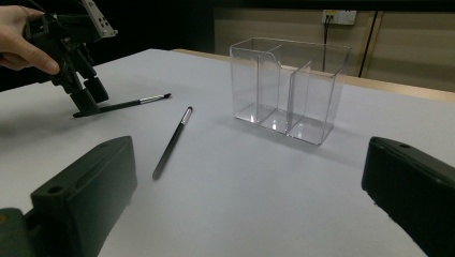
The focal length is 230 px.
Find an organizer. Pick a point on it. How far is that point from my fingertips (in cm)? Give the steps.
Where the fingertips would meet: pixel (245, 141), depth ≈ 11.2 cm
Organizer: pixel (288, 72), depth ≈ 25.0 cm
Forward = object depth - fingertip depth = 25.0 - 11.2 = 13.8 cm
Right of the fingertips ≈ 5.7 cm
Down from the fingertips ≈ -6.7 cm
Total distance = sqrt(forward^2 + right^2 + down^2) = sqrt(13.8^2 + 5.7^2 + (-6.7)^2) = 16.4 cm
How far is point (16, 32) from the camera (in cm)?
27.4
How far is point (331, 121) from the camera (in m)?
0.276
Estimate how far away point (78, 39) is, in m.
0.311
